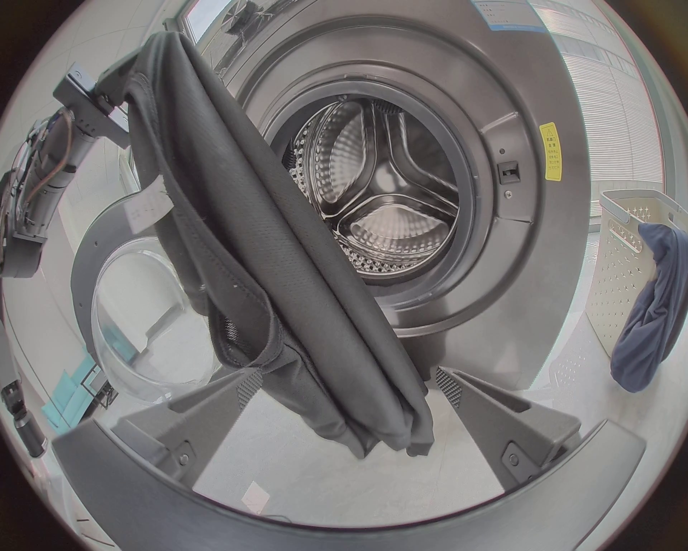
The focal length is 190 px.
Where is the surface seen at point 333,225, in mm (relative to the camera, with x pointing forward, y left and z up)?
(605, 38, 163)

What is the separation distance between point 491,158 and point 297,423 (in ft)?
2.302

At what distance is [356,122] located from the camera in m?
0.395

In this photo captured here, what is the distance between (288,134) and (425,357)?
1.461 feet

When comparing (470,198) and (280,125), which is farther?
(280,125)

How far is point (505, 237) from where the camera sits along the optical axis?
0.532 feet

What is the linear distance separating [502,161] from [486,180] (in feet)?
0.082

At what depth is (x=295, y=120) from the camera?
193 millimetres

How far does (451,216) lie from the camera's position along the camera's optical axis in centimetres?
43.2

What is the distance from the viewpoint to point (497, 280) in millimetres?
191

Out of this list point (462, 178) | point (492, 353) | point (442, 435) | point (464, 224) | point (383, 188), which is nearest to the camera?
point (462, 178)

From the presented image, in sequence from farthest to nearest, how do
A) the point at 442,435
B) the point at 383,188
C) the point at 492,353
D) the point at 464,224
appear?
the point at 383,188, the point at 442,435, the point at 492,353, the point at 464,224

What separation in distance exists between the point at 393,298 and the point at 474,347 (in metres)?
0.169

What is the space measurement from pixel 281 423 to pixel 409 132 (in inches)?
34.57

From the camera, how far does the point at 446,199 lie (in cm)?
41.1

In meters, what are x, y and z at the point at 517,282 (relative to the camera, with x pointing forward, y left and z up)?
(0.175, -0.208, -0.008)

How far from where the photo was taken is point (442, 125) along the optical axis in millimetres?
130

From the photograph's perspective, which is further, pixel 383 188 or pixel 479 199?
pixel 383 188

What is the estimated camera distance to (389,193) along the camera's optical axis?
460 mm

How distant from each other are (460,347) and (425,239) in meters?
0.312

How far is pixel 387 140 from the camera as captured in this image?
37.8cm

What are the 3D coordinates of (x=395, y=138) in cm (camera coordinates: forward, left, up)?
(36.9, -11.8, 32.2)

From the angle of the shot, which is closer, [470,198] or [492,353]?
[470,198]
